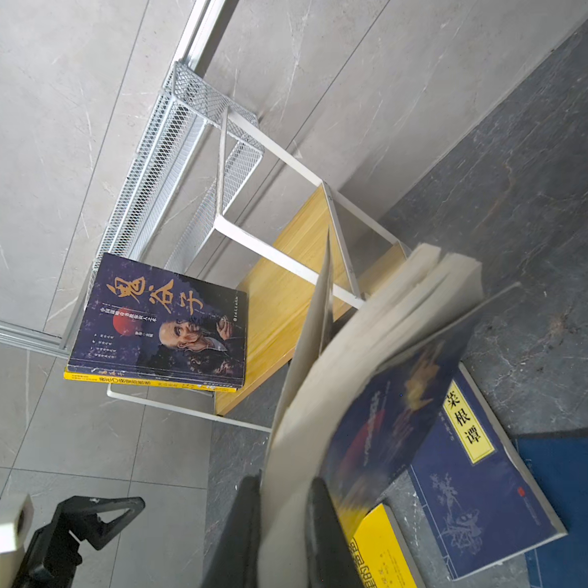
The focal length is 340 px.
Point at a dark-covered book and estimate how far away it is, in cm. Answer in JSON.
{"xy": [161, 332], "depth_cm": 45.2}
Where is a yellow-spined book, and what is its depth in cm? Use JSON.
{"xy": [392, 578], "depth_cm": 40.1}
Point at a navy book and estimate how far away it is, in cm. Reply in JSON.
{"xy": [488, 511], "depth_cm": 34.5}
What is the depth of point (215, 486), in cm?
84.9
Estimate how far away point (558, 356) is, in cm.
35.3
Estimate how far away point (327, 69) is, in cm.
49.6
